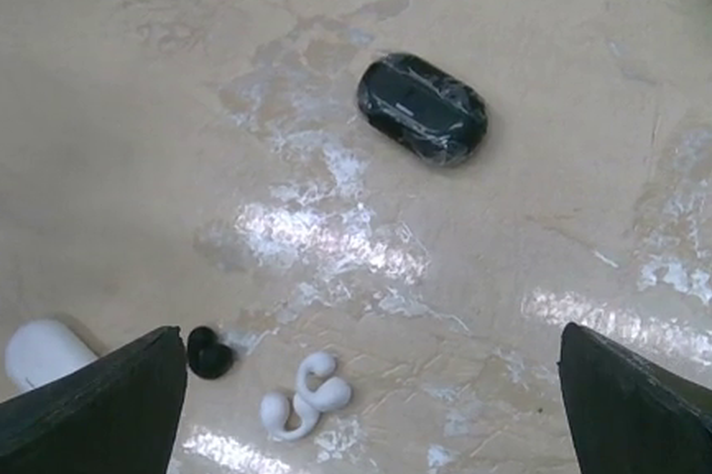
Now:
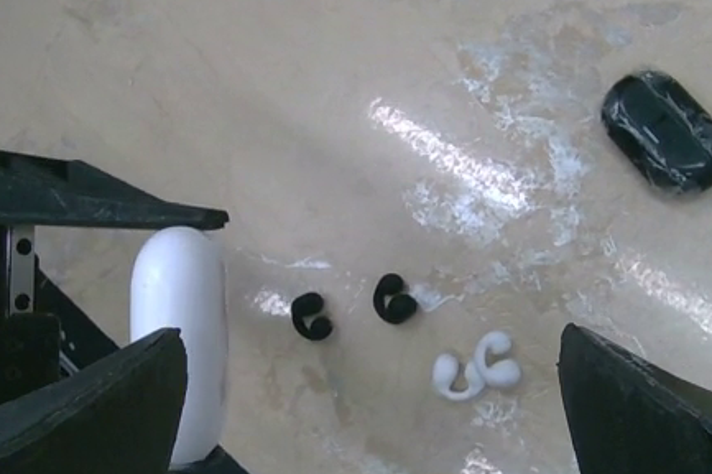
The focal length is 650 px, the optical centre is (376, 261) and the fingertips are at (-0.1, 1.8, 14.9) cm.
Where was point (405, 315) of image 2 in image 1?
[222, 366]
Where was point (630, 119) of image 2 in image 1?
[383, 101]
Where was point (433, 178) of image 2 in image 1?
[222, 219]
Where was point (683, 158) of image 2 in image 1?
[441, 124]
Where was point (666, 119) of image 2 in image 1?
[414, 91]
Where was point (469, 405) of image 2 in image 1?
[310, 441]
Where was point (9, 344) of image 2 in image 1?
out of view
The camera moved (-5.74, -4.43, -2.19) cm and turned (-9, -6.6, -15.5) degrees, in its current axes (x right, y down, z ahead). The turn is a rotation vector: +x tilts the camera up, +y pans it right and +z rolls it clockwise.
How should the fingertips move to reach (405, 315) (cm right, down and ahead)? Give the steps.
In image 1: (222, 366)
Lens distortion: small
With the camera's turn undone = (222, 366) rotated by (9, 6.6, 15.5) degrees = (291, 229)
Shift in x = 291 - 405 = -114 px
Pixels from centre = 291 - 376 = -85 px
Depth = (focal length * move right - pixels from centre * move ahead) / shift = (650 * (-5.74) - (-85) * (-2.19)) / (-114) = (-3731 - 186.15) / (-114) = -3917.15 / (-114) = 34.4 cm
Right of the camera = (x - centre x) * depth / focal length = (405 - 376) * 34.4 / 650 = 1.5 cm
Down from the camera = (y - centre y) * depth / focal length = (315 - 261) * 34.4 / 650 = 2.9 cm
Offset = (right, down, depth) - fingertips = (1.5, 2.9, 34.4) - (-0.1, 1.8, 14.9) = (1.6, 1.1, 19.5) cm
Between the fingers? no
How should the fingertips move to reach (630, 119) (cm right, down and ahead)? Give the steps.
In image 1: (383, 101)
Lens distortion: small
With the camera's turn undone = (383, 101) rotated by (9, 6.6, 15.5) degrees = (520, 5)
Shift in y = 5 - 119 = -114 px
Pixels from centre = 5 - 261 = -256 px
Depth = (focal length * move down - pixels from centre * move ahead) / shift = (650 * (-4.43) - (-256) * (-2.19)) / (-114) = (-2879.5 - 560.64) / (-114) = -3440.14 / (-114) = 30.2 cm
Right of the camera = (x - centre x) * depth / focal length = (630 - 376) * 30.2 / 650 = 11.8 cm
Down from the camera = (y - centre y) * depth / focal length = (119 - 261) * 30.2 / 650 = -6.6 cm
Offset = (right, down, depth) - fingertips = (11.8, -6.6, 30.2) - (-0.1, 1.8, 14.9) = (11.9, -8.4, 15.3) cm
Between the fingers? no
